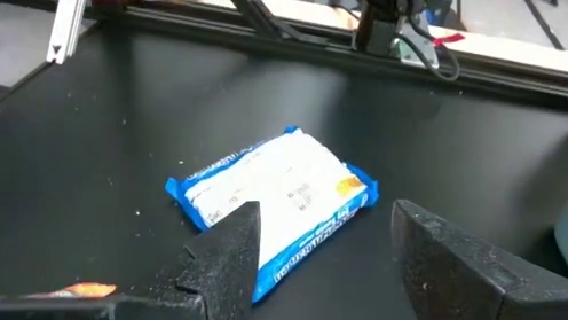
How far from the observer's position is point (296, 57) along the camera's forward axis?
492mm

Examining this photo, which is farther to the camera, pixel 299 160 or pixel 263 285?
pixel 299 160

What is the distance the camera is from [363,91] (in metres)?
0.454

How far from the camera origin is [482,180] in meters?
0.362

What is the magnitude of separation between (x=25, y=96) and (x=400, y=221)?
0.423m

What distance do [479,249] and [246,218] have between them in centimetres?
5.2

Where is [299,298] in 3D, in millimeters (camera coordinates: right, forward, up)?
(11, 263, -98)

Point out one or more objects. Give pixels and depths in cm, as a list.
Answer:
- blue packet (274, 198): 29.4 cm

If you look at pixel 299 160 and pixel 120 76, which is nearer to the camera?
pixel 299 160

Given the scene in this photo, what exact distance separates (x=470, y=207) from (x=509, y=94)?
22.9 centimetres

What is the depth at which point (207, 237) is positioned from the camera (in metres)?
0.080

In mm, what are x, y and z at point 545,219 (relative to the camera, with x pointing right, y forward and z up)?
(243, 333, -55)

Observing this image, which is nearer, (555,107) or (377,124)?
(377,124)

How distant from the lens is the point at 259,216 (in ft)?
0.327

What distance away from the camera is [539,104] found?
470 millimetres

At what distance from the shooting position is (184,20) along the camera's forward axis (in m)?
0.506

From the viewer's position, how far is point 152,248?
0.281 meters

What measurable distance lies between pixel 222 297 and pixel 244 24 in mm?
482
